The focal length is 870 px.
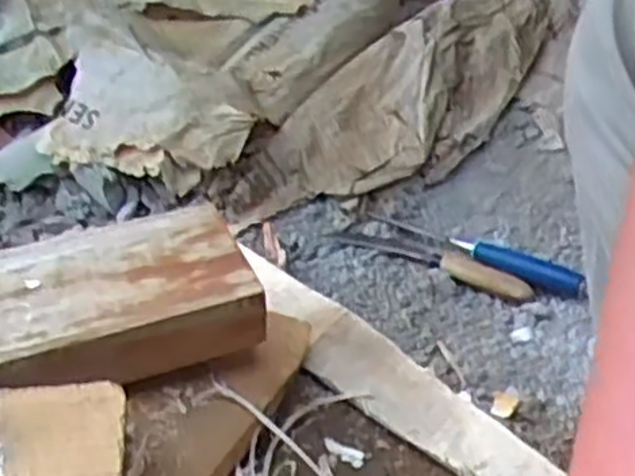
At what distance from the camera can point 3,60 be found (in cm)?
108.8

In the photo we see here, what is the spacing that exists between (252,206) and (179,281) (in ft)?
0.969

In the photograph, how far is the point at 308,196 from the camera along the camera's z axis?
2.999 feet

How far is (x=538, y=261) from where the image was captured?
2.732ft

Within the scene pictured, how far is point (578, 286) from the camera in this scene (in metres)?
0.795

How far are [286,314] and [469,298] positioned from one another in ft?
0.585

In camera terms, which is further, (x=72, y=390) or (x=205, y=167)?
(x=205, y=167)

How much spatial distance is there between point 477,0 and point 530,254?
0.308 meters

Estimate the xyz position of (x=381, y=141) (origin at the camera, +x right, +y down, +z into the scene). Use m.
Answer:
(0.068, -0.103, 0.925)

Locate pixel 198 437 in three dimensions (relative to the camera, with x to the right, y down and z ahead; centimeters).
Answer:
(-8.3, 13.9, 61.2)

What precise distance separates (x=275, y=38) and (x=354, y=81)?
11.7 cm

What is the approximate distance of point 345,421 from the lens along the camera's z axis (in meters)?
0.696

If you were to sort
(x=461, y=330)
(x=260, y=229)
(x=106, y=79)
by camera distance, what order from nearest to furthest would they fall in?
(x=461, y=330) → (x=260, y=229) → (x=106, y=79)

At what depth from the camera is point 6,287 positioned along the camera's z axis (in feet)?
2.024

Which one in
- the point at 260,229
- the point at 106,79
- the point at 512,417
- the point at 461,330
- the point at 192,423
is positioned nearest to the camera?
the point at 192,423

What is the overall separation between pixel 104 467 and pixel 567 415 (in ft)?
1.257

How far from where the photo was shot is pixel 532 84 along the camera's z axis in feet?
3.001

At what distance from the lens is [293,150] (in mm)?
912

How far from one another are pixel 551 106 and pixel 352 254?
268mm

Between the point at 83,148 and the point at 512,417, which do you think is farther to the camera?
the point at 83,148

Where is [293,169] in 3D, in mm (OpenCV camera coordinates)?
(-25, -71, 915)

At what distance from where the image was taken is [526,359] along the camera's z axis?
752mm

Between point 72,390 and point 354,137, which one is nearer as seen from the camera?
point 72,390
